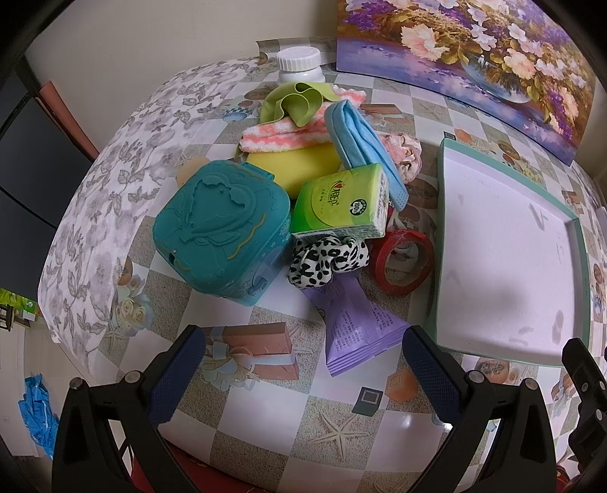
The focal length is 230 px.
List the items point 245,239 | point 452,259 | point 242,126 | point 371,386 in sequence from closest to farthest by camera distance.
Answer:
point 245,239, point 371,386, point 452,259, point 242,126

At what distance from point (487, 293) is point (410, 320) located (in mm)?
93

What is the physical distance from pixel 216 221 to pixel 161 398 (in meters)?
0.098

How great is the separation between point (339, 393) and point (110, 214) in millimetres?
386

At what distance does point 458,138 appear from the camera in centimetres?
24.8

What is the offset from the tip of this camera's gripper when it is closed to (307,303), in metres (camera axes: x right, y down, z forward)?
(0.005, 0.002, 0.065)

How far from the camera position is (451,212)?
209 millimetres

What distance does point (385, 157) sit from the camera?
14.8 centimetres

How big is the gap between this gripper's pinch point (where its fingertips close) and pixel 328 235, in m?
0.055

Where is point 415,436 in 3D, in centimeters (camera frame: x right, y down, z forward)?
(10.0, 15.6, 14.3)

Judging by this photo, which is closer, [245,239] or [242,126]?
[245,239]

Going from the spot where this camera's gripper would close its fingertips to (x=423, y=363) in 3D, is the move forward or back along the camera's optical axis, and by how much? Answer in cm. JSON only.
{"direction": "back", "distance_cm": 4.9}

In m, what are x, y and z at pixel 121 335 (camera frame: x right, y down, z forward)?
(-0.209, 0.086, 0.199)

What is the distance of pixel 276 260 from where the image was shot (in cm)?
17.0

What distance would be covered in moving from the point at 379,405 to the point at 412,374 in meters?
0.038

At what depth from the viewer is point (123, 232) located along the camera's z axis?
246 millimetres

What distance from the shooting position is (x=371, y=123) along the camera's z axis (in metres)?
0.266

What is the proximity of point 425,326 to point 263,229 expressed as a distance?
15.8cm

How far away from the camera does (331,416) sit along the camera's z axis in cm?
16.1

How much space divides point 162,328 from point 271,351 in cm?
11.6

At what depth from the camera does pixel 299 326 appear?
0.625 ft

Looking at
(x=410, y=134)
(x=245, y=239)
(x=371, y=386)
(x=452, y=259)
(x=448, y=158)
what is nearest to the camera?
(x=245, y=239)

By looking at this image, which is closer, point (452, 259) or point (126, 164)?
point (452, 259)

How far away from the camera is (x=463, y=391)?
5.5 centimetres

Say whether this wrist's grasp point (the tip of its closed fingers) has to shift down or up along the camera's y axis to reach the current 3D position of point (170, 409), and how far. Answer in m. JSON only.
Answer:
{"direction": "down", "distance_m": 0.020}

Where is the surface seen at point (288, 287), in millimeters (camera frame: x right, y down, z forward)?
(-12, 23, 202)
